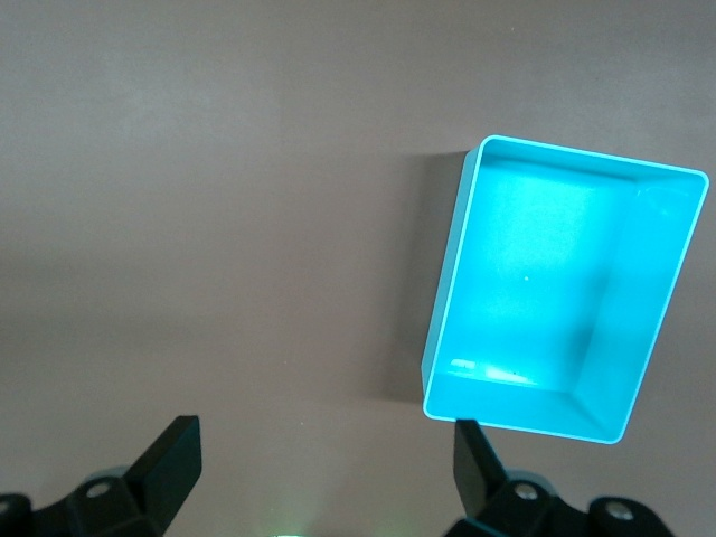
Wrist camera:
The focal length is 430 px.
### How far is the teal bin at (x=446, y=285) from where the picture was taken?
The teal bin at (x=446, y=285) sits about 46.6 centimeters away.

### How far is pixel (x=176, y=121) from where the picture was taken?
Pixel (x=176, y=121) sits about 51.9 centimeters away.

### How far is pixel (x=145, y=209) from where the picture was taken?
Pixel (x=145, y=209) sits about 54.4 centimeters away.

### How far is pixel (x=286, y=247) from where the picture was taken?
Pixel (x=286, y=247) sits about 55.4 centimeters away.

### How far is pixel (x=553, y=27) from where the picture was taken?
Pixel (x=553, y=27) sits about 49.2 centimeters away.

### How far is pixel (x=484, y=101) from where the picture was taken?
Pixel (x=484, y=101) sits about 51.1 centimeters away.

